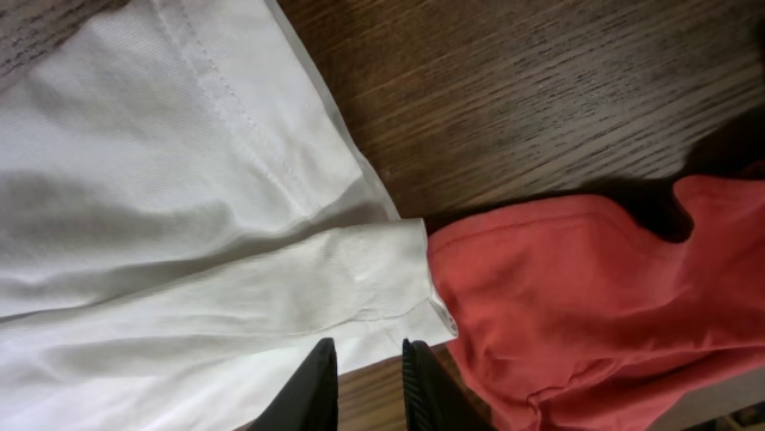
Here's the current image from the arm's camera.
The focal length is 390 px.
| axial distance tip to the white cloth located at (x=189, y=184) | 3.5 centimeters |
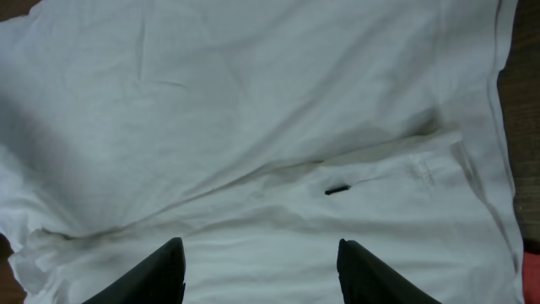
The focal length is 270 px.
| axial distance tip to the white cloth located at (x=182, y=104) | 16.1 centimeters |
